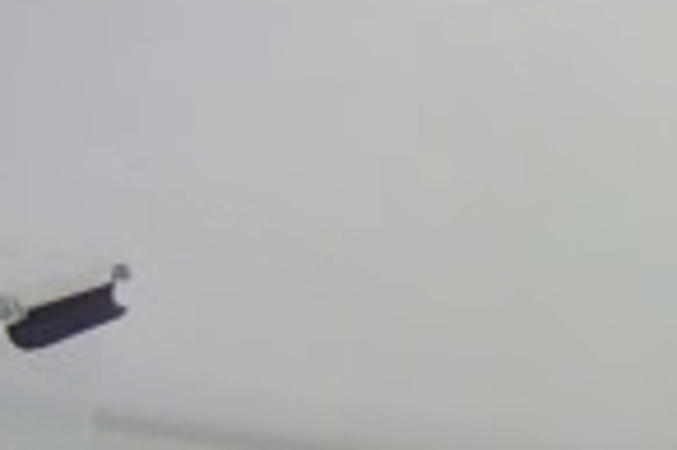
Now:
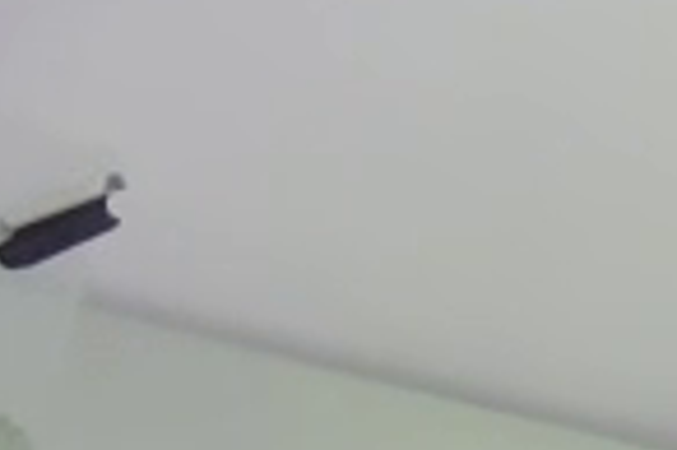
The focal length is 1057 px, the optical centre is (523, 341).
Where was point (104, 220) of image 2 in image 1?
[112, 308]
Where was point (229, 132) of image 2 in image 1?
[224, 240]
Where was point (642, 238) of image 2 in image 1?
[640, 297]
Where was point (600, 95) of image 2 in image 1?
[581, 161]
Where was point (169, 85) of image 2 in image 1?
[160, 200]
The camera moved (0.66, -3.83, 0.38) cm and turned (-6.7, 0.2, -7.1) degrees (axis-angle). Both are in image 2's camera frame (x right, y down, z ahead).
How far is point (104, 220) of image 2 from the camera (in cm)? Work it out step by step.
In image 1: (112, 308)
Lens distortion: too large to triangulate
Estimated depth ≈ 46.1 cm
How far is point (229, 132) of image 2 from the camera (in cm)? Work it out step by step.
In image 1: (224, 240)
Lens distortion: too large to triangulate
Estimated depth ≈ 76.4 cm
